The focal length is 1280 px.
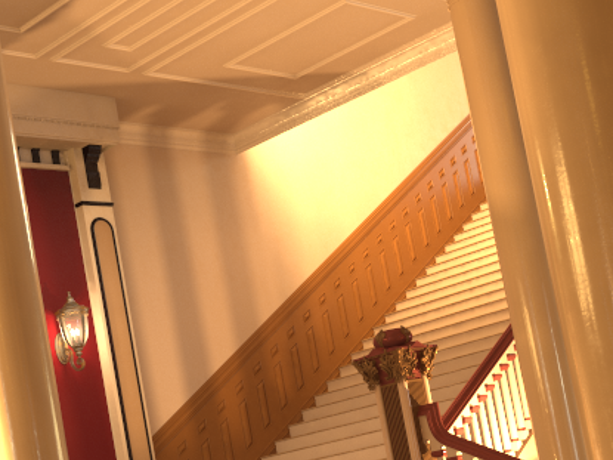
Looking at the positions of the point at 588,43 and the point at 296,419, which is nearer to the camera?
the point at 588,43

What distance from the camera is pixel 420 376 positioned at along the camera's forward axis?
373 inches

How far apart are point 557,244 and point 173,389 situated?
10182mm

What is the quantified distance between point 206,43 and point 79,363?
3044 mm

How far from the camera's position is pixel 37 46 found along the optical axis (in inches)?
432

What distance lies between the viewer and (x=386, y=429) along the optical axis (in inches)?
368

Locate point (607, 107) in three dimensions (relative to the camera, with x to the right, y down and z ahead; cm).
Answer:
(67, -27, 294)

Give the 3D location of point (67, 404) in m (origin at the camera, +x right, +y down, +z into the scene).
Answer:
(-2.15, 1.59, 11.56)

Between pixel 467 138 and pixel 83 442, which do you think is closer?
pixel 83 442

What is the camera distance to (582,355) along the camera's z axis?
293 centimetres

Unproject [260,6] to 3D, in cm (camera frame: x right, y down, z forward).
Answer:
(-40, -184, 1107)

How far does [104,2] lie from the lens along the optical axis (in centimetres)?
1038

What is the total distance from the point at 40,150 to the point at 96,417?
2.59 metres

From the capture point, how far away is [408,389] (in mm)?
9326

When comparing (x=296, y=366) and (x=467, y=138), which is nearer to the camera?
(x=296, y=366)

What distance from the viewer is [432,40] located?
41.8 feet

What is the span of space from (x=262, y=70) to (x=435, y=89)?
5.66 m

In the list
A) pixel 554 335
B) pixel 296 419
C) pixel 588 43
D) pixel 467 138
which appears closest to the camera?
pixel 588 43

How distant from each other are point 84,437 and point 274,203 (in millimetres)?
4178

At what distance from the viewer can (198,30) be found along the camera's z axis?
11.3 metres

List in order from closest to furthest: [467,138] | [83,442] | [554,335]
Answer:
[554,335]
[83,442]
[467,138]

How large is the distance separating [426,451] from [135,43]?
449 centimetres

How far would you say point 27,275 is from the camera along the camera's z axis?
5525mm
